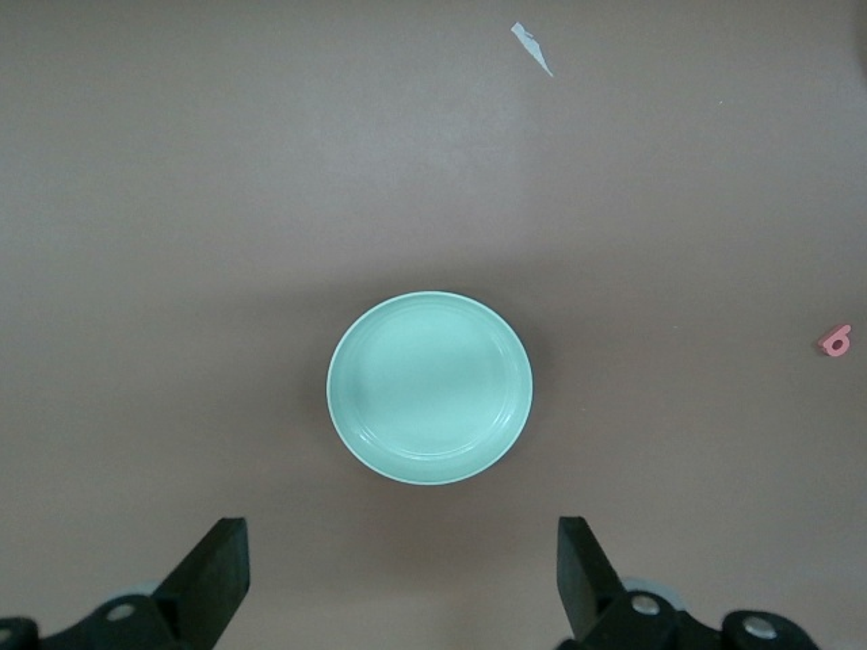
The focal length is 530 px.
gripper advance to level with the green plate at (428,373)	0.36 metres
